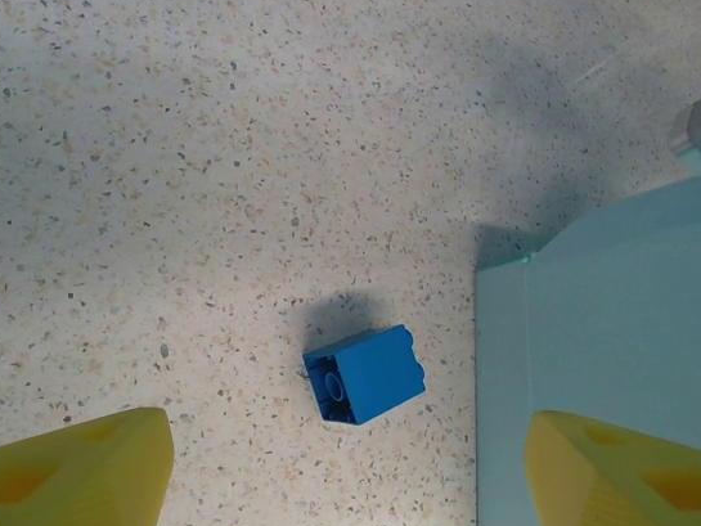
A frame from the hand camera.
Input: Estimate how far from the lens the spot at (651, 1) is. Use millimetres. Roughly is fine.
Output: approx. 495 millimeters
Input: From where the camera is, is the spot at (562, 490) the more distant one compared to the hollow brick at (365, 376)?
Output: no
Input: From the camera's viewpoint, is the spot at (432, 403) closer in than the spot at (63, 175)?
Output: no
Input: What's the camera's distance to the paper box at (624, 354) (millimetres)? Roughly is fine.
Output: approx. 207 millimeters
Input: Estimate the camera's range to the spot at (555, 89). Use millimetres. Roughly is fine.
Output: approx. 380 millimeters
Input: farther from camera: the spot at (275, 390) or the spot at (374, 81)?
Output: the spot at (374, 81)
